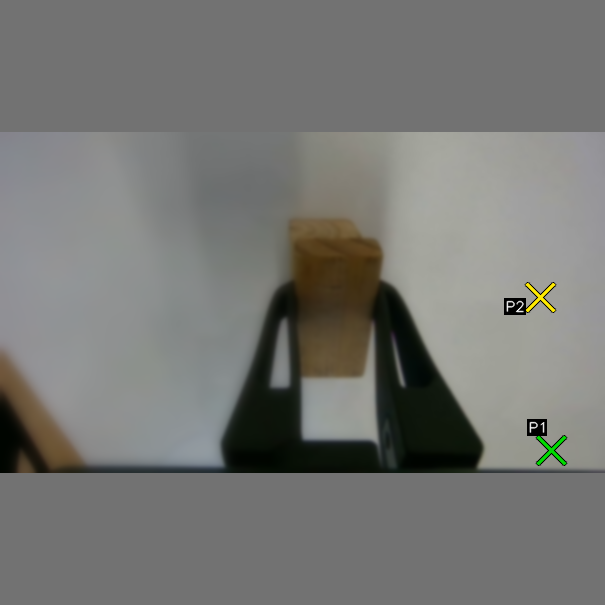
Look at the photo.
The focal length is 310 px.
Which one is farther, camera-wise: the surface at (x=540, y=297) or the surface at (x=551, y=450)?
The surface at (x=551, y=450).
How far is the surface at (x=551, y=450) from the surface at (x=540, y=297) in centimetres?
16.8 cm.
